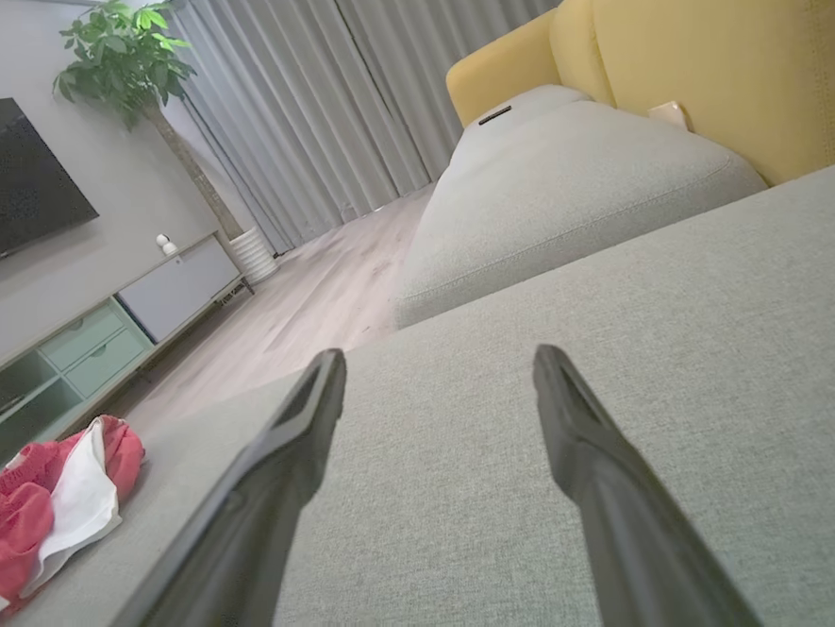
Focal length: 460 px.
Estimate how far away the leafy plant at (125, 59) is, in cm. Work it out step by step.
Actual size ≈ 77.9 cm
Endpoints: (62, 96), (170, 34)
Apparent size = √((170 - 62)² + (96 - 34)²) = 125 px
Depth = focal length × actual size / apparent size = 460 × 77.9 / 125 = 286.7 cm
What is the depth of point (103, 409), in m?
2.385
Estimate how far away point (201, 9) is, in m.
3.452
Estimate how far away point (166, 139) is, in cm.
322.1
